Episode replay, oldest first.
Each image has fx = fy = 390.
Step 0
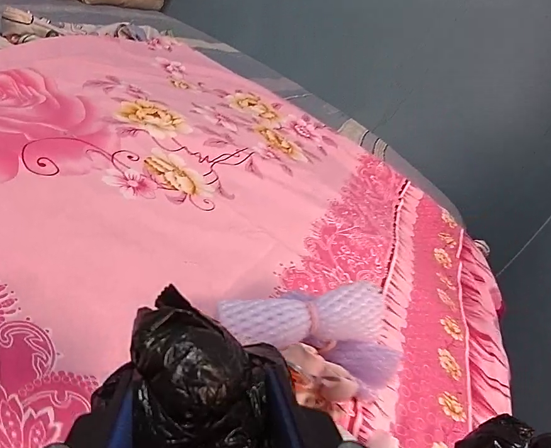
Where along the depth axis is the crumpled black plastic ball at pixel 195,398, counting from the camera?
The depth is 96 mm.

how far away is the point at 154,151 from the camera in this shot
Around 497 mm.

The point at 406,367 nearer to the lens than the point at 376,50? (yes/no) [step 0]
yes

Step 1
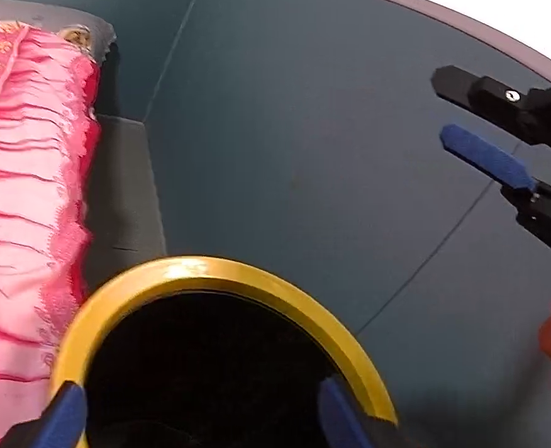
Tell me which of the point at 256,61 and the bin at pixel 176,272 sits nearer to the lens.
Looks like the bin at pixel 176,272.

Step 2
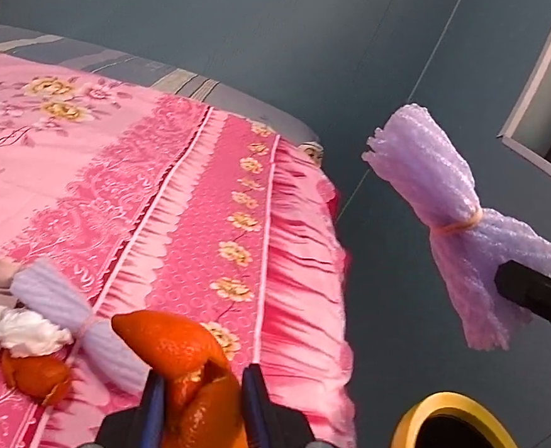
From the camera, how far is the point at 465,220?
Somewhere near 174 mm.

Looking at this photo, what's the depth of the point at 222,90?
Roughly 1551 mm.

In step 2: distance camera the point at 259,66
About 1657 mm.

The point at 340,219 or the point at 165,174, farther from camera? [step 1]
The point at 165,174, by depth.

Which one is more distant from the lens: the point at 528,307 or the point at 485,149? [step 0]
Probably the point at 485,149.

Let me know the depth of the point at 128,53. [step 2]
The camera is 1623 mm from the point at 128,53.

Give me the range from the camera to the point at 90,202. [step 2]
511 mm.

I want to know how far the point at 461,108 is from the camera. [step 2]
Somewhere near 1196 mm.

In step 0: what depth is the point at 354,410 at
It's 325 mm away.

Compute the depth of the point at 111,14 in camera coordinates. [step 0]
Somewhere near 1208 mm.

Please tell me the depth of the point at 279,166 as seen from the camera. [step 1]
Approximately 706 mm.

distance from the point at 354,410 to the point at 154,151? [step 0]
roughly 398 mm

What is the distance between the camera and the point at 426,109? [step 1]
Roughly 446 mm.

